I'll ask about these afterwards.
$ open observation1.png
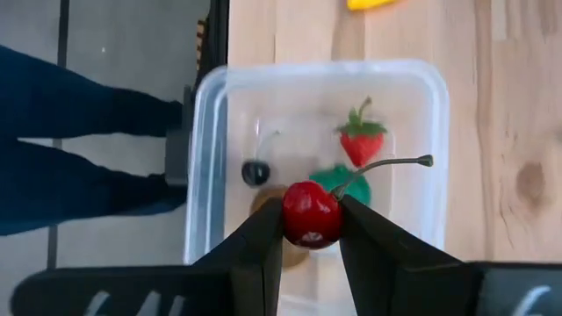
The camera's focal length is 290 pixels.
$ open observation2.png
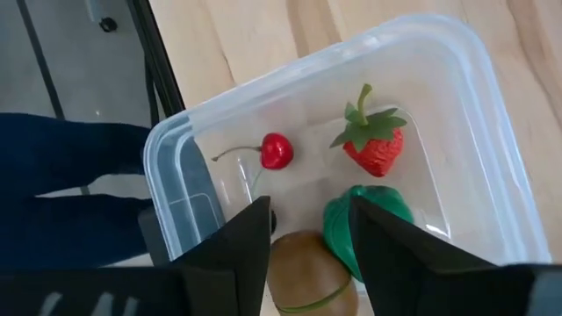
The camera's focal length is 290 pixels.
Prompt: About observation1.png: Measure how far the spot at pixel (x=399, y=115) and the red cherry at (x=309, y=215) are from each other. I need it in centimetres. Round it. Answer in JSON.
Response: {"value_cm": 17}

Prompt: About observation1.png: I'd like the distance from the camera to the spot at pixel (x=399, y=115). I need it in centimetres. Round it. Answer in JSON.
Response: {"value_cm": 23}

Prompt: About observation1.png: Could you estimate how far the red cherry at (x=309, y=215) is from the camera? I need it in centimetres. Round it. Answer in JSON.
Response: {"value_cm": 9}

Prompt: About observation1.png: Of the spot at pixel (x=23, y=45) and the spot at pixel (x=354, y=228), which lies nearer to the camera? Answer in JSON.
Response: {"value": "spot at pixel (x=354, y=228)"}

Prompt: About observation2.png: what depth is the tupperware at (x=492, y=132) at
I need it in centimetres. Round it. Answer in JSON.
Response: {"value_cm": 10}

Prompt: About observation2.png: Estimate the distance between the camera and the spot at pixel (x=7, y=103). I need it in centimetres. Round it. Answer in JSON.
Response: {"value_cm": 180}

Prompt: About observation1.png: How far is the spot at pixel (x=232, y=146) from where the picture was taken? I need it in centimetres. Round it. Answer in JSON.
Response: {"value_cm": 28}

